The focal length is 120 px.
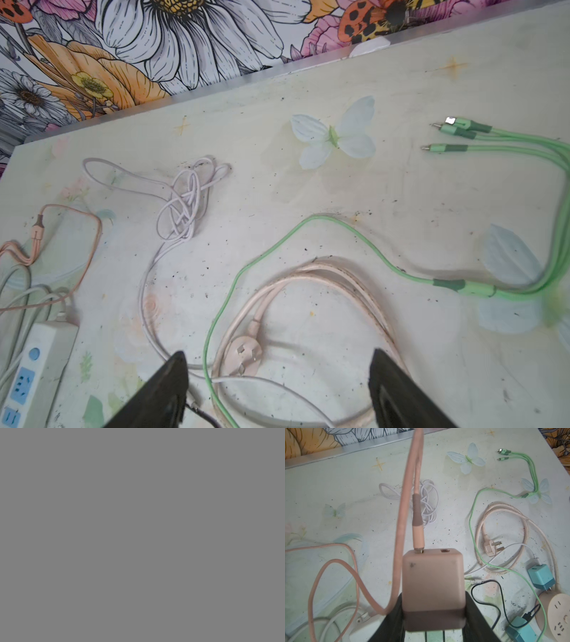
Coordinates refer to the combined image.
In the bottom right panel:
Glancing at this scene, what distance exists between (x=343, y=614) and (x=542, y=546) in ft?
1.625

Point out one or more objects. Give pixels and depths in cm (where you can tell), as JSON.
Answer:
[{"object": "pink cable", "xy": [400, 511]}, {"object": "pink charger", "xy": [432, 576], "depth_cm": 7.5}]

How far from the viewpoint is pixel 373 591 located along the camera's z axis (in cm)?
25.2

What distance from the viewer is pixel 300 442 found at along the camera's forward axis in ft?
0.939

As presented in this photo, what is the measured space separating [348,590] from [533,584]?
423 millimetres

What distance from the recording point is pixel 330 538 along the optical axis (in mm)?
263

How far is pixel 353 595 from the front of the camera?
9.75 inches

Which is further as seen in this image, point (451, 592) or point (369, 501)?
point (369, 501)

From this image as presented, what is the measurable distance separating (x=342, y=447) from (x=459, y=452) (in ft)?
1.045

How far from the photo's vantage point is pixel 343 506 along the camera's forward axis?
10.97 inches

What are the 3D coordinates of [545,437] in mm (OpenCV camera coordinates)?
(488, -374, 456)

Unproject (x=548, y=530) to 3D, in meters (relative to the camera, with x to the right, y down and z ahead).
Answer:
(0.353, -0.014, 0.330)

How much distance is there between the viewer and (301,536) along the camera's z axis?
0.846ft

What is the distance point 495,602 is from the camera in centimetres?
27.4

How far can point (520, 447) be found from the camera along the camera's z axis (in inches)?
15.00

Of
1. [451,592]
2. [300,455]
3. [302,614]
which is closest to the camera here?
[451,592]

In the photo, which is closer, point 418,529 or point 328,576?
point 418,529

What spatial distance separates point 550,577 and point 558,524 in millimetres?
171
